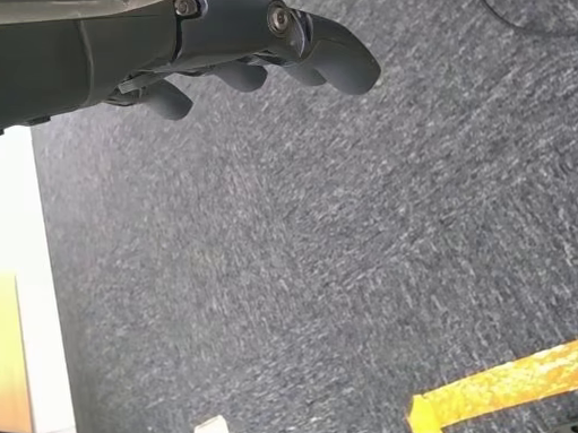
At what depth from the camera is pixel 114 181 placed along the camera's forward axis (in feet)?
4.508

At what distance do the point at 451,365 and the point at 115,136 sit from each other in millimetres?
1098

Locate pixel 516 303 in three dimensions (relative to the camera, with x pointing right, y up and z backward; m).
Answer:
(0.282, -0.108, -0.654)

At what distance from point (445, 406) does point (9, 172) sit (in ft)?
4.735

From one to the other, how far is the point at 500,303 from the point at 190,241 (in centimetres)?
66.7

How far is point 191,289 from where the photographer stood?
1.089 m

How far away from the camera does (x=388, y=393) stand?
761 mm

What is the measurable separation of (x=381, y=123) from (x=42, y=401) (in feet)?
3.885

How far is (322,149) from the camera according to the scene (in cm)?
87.6

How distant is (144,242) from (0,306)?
0.497 m

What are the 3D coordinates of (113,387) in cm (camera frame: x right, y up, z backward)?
(-46.9, -45.6, -127.7)

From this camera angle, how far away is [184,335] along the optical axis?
3.579ft

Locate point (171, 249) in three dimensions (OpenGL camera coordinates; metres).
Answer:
(-0.285, -0.079, -1.156)

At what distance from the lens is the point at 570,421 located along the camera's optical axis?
2.002 ft

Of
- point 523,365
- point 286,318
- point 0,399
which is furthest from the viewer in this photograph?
point 0,399

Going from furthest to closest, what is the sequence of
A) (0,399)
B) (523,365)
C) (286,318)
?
(0,399)
(286,318)
(523,365)

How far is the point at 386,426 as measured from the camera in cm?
75.8

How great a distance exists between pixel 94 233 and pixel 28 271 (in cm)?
24.0

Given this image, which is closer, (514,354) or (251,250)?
(514,354)

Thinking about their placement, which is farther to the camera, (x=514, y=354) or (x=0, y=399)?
(x=0, y=399)

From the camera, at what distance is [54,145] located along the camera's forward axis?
1.696 m

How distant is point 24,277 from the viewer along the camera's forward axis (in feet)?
4.617
